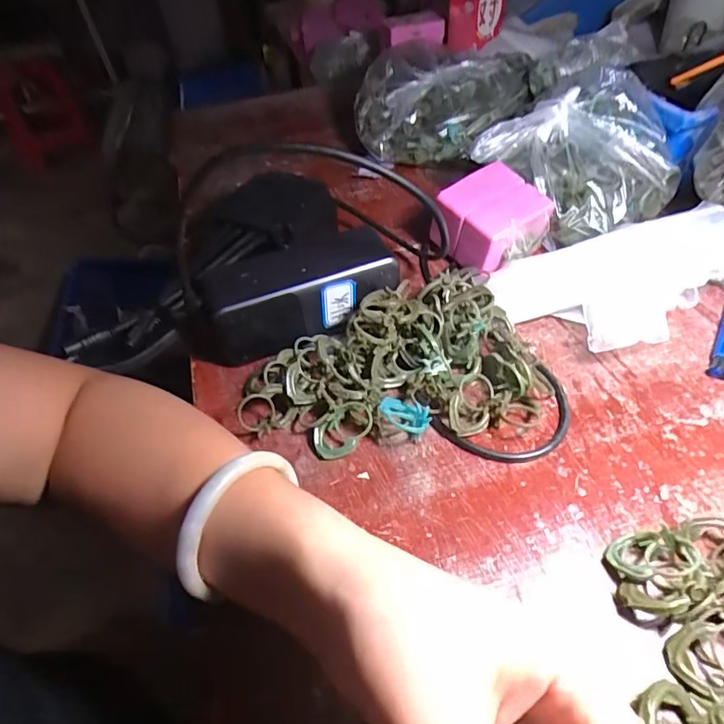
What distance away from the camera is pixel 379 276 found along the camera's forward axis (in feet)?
1.109

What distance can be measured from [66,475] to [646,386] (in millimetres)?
341

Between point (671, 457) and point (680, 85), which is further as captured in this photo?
point (680, 85)

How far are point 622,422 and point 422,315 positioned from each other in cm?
13.8

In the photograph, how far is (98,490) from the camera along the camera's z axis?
0.249 metres

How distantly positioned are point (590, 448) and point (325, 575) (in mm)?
188

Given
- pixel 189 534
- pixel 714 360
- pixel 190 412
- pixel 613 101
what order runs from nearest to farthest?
1. pixel 189 534
2. pixel 190 412
3. pixel 714 360
4. pixel 613 101

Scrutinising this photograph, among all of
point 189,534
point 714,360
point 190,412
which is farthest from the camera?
point 714,360

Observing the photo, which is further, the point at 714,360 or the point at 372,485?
the point at 714,360

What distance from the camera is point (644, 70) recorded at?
0.453 meters

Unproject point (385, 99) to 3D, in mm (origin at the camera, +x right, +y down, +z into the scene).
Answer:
(24, -262, 500)

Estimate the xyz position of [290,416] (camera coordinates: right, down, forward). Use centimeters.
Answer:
(-4.5, 3.5, 31.7)

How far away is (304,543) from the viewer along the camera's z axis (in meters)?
0.188

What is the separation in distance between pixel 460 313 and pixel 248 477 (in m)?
0.178

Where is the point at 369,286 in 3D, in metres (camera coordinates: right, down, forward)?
(0.005, -0.052, 0.342)

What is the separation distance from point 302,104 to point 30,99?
2.269 m

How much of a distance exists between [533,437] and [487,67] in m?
0.402

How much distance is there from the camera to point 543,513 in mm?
268

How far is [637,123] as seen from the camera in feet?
1.318

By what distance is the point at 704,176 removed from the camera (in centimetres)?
36.6

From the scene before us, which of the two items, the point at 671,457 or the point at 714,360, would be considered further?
the point at 714,360

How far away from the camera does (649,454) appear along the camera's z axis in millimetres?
287

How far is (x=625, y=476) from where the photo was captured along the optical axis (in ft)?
0.912
